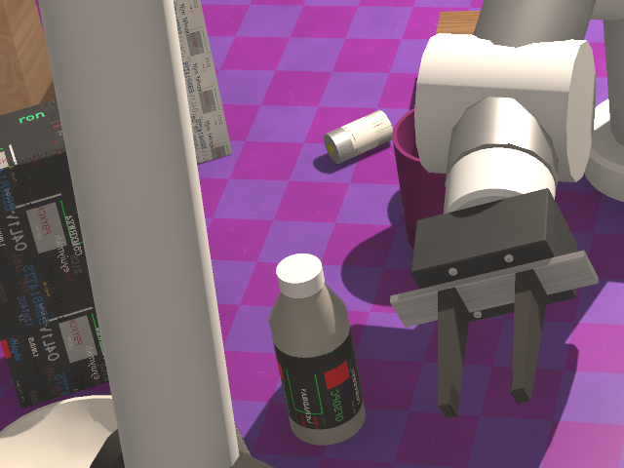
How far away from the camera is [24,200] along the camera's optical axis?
1429 mm

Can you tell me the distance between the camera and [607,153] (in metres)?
1.61

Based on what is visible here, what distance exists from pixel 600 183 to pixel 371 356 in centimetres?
23.5

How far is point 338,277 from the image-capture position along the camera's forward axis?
5.232ft

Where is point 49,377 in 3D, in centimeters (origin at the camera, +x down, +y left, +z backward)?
(10.2, 18.6, -152.2)

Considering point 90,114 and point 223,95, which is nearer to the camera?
point 90,114

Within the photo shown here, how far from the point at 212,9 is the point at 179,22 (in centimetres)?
26.3

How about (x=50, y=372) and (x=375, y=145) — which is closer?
(x=50, y=372)

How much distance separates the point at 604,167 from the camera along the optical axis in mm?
1601

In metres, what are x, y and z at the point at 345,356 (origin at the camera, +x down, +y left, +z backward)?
(0.081, -0.022, -1.422)

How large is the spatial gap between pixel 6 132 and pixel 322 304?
0.24 m

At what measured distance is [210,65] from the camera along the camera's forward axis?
167.9cm

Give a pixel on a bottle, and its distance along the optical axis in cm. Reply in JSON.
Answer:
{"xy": [315, 354], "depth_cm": 140.7}

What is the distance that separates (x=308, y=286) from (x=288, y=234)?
0.853ft

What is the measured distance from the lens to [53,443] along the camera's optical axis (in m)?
1.48

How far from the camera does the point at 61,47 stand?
99.7 cm

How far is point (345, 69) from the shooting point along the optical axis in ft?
5.92

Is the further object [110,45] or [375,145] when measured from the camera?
[375,145]
